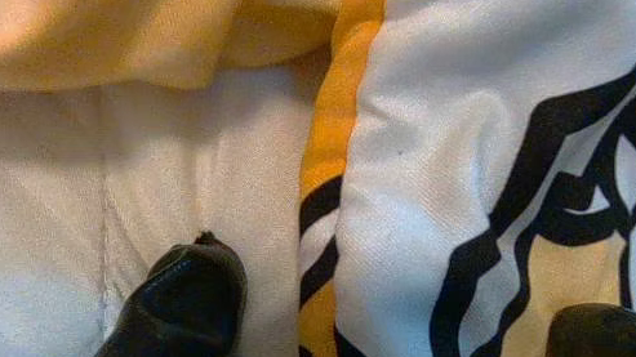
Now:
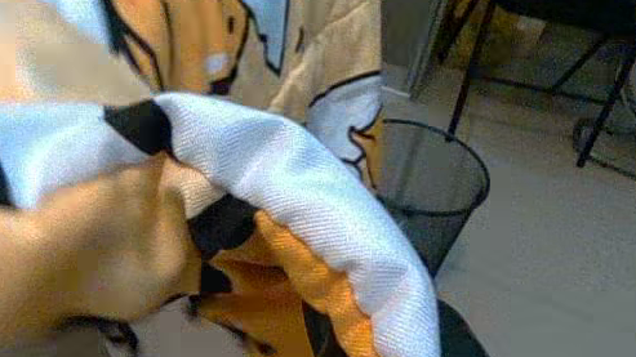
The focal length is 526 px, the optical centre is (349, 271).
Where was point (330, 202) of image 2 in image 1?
moved
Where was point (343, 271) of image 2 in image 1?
moved
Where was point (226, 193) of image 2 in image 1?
moved
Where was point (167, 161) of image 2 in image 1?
moved
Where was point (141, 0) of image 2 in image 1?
out of view
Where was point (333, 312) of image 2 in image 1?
moved
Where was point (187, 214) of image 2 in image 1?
moved
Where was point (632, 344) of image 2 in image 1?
out of view
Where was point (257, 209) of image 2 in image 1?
moved
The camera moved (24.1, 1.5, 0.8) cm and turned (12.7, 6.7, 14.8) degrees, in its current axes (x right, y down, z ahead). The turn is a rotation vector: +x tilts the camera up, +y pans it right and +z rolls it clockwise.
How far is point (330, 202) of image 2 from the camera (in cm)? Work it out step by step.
Same point in image 1: it moved, so can't triangulate
Depth by eye: about 7.1 cm
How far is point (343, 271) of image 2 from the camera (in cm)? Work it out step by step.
Same point in image 1: it moved, so can't triangulate
Depth by eye: about 6.8 cm
